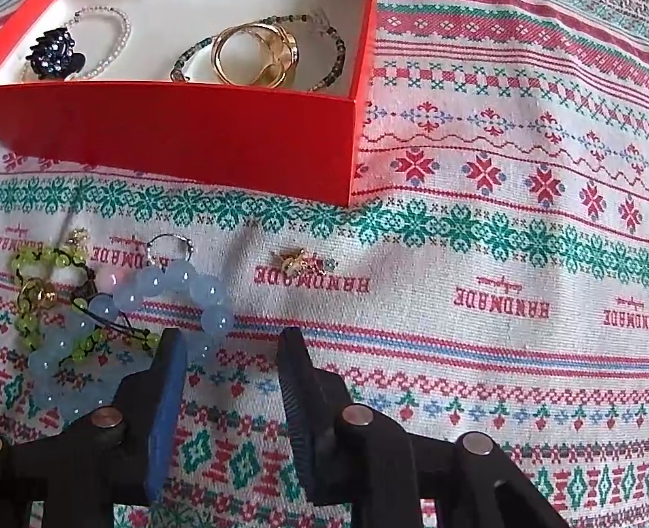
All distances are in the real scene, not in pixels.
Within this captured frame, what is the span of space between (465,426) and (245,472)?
0.08 m

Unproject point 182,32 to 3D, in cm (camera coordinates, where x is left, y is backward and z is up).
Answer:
(5.7, -14.4, 10.0)

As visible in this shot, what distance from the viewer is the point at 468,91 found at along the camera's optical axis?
0.17m

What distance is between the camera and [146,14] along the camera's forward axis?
5.85 inches

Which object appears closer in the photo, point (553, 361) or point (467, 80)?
point (553, 361)

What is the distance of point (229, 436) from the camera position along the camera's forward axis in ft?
0.41

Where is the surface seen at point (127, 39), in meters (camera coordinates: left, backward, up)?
(0.085, -0.145, 0.102)

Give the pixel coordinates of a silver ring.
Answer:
[170,245]

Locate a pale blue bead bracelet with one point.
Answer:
(207, 313)

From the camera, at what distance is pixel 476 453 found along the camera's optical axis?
0.07 m

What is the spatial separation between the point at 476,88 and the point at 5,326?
24.6 cm

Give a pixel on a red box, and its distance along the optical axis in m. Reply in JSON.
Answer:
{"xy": [180, 123], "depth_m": 0.121}

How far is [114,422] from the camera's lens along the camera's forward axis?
2.79 inches

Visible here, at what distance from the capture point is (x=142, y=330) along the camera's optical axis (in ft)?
0.45

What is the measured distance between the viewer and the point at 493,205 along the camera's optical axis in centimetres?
14.8

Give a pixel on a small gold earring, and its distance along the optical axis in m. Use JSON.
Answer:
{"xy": [302, 263], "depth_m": 0.143}

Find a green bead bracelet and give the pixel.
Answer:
[27,337]

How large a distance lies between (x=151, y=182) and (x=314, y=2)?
4.05 inches

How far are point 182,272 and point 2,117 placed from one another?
0.12 meters

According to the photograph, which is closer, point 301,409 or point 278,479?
point 301,409

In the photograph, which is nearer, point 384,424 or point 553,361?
point 384,424

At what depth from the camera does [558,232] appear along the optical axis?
0.14 m
